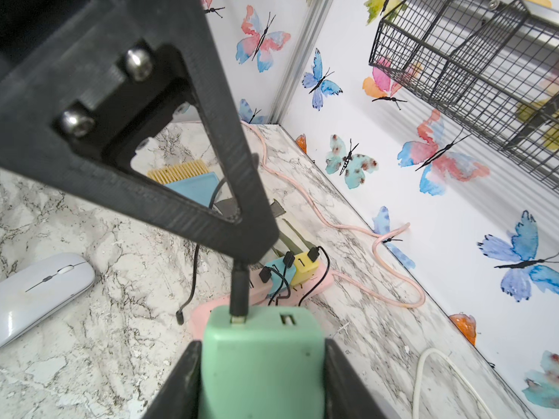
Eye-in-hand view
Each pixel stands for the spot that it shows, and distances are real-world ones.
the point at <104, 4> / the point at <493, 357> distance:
684 millimeters
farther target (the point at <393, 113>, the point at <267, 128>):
the point at <267, 128>
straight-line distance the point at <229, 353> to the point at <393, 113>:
601 millimeters
